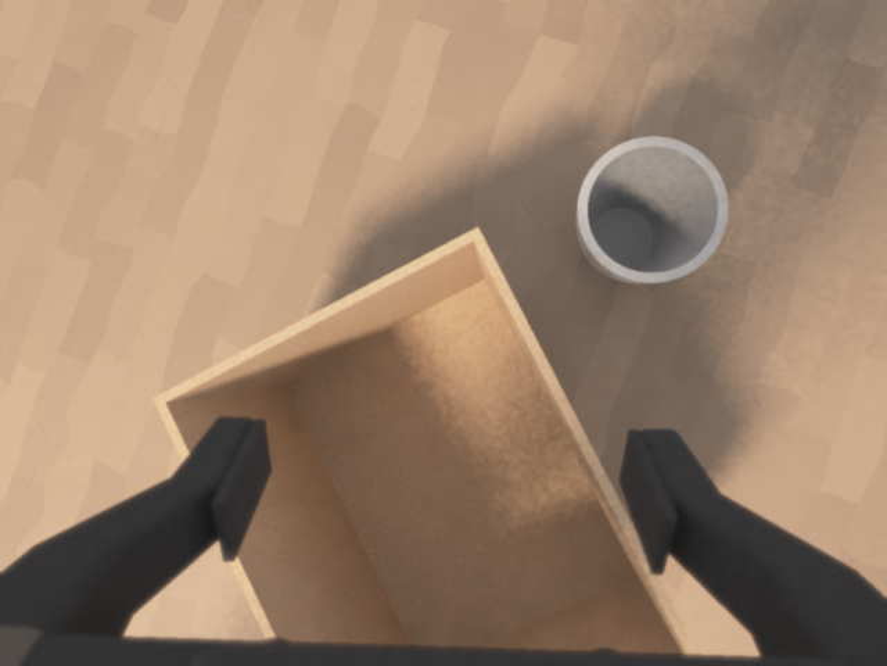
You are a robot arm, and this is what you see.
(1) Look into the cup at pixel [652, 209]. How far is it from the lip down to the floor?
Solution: approx. 7.6 centimetres
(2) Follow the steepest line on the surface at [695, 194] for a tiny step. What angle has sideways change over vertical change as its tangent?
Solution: approx. 7 degrees
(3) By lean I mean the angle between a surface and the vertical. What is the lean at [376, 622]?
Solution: approx. 0 degrees
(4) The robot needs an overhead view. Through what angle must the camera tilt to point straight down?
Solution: approx. 6 degrees
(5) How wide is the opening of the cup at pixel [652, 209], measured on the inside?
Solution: approx. 6.0 centimetres
